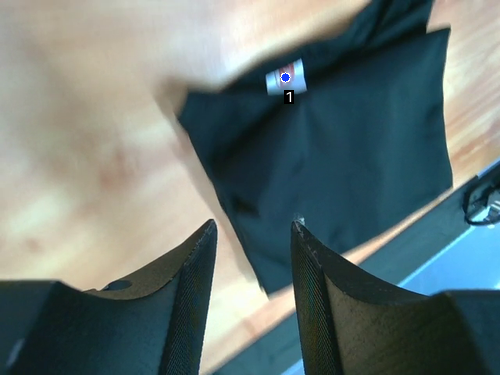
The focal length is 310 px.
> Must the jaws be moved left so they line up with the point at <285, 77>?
No.
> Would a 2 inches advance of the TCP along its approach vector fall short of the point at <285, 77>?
Yes.
